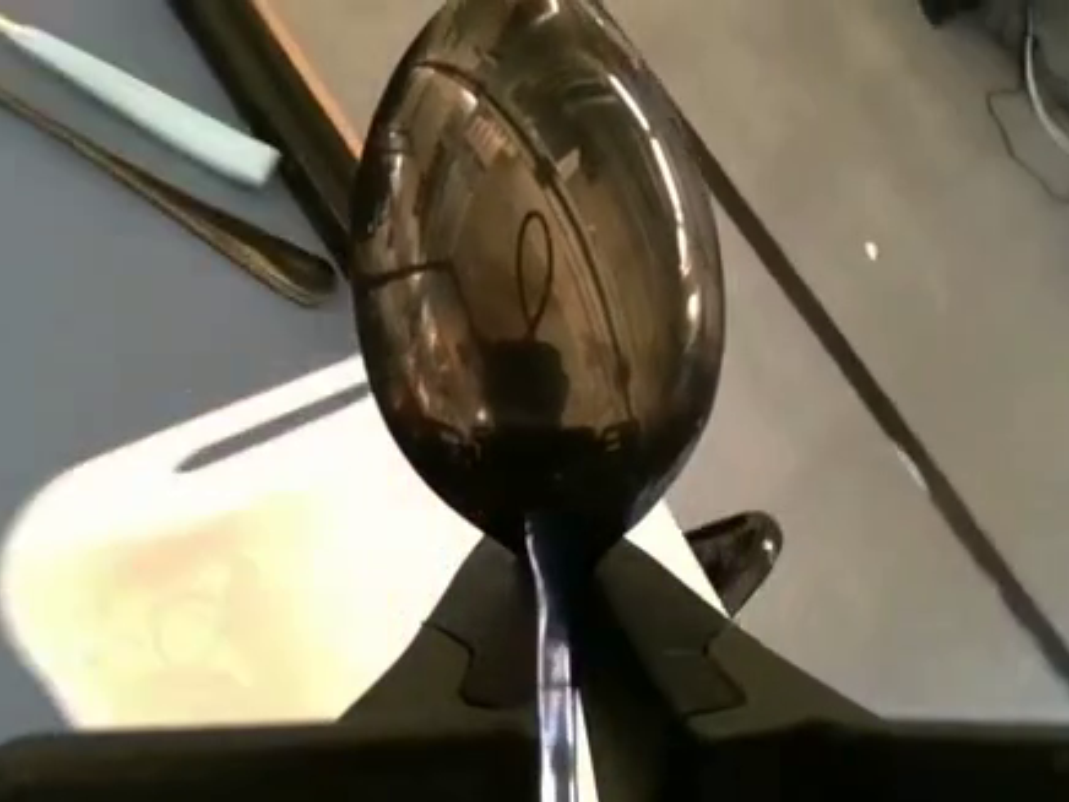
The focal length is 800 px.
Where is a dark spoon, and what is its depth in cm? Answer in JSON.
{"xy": [533, 229], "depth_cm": 8.7}
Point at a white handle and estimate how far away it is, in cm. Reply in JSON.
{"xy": [185, 126], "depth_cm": 26.7}
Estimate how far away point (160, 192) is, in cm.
26.5
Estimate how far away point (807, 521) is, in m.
1.439
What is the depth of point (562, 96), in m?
0.085
